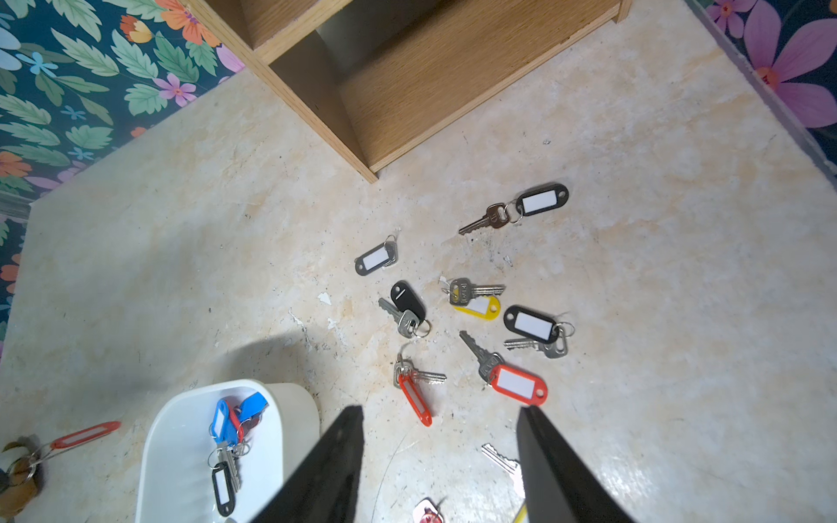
Distance and direction, both horizontal and vertical, from the gripper's aim to the key at (x=501, y=460) in cm?
=> 5.7 right, then 16.7 down
From the fingertips, how far forward (along the gripper axis) is the key at (x=501, y=460) in cm? Number only.
=> 8.7
